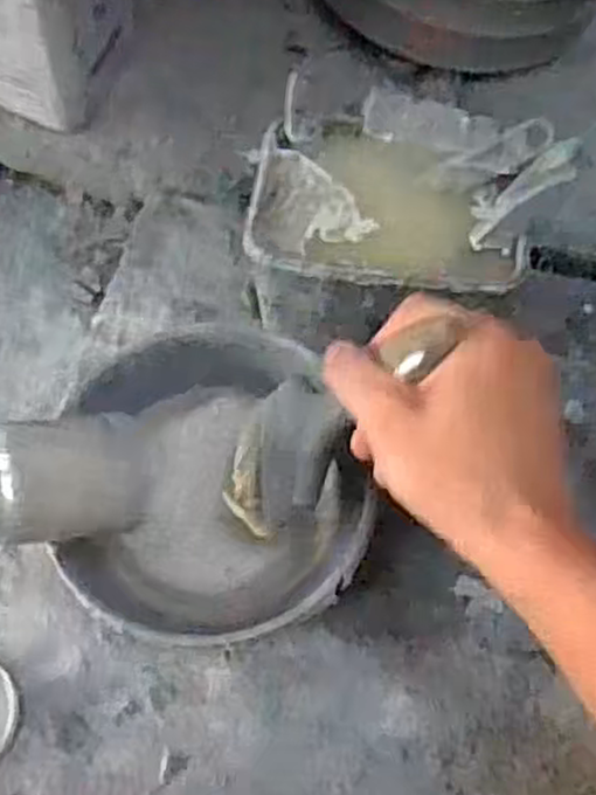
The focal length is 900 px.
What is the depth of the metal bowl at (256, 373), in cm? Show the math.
Edges: (51, 544), (368, 544)
True size ≈ 18.0 cm
Size in pixels = 368 - 51 = 317 px
Distance from the camera = focal length · true size / size in pixels = 900 · 18.0 / 317 = 51.1 cm
